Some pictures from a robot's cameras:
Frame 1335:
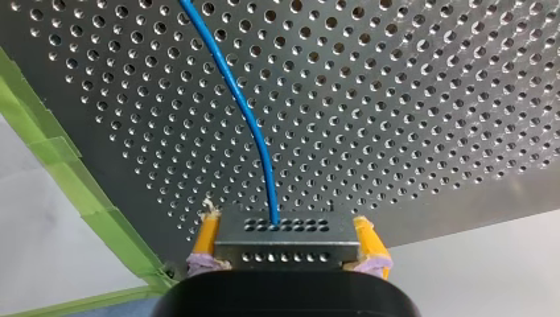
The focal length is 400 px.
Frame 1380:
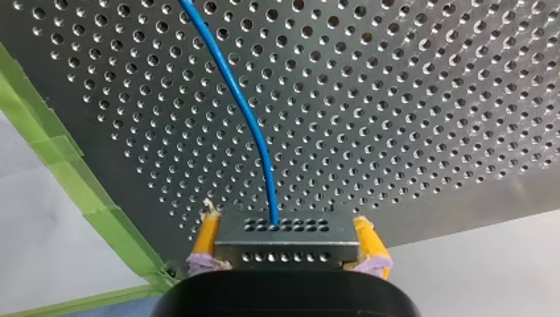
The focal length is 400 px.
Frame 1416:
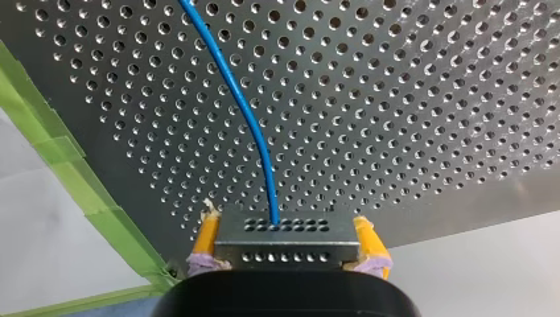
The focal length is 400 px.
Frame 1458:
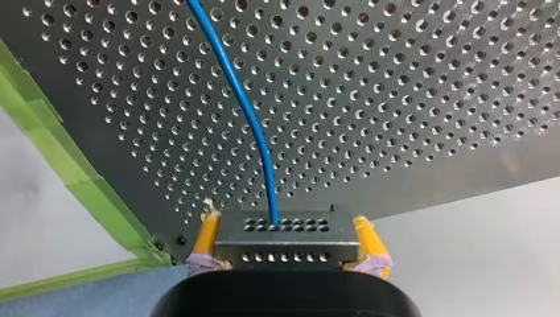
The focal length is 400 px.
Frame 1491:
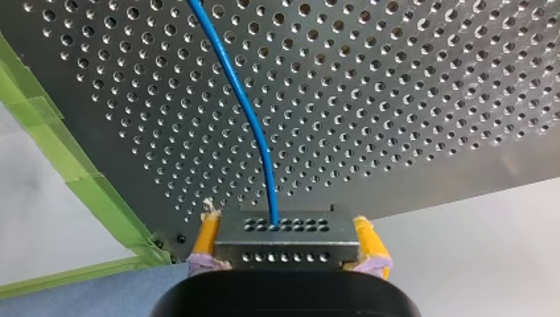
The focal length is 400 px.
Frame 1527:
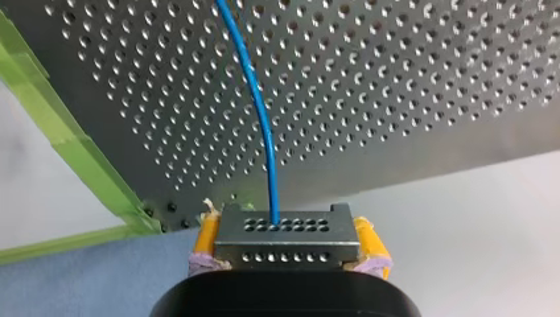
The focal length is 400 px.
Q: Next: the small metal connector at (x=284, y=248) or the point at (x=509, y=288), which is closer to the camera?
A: Going with the small metal connector at (x=284, y=248).
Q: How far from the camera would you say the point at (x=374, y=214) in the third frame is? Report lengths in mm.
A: Its depth is about 410mm.
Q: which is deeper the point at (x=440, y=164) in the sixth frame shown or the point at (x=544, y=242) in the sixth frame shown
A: The point at (x=544, y=242) in the sixth frame shown.
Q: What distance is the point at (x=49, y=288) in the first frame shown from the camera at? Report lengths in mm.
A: Roughly 500mm.
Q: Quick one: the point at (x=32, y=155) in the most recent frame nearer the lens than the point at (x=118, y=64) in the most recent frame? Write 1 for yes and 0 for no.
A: 0
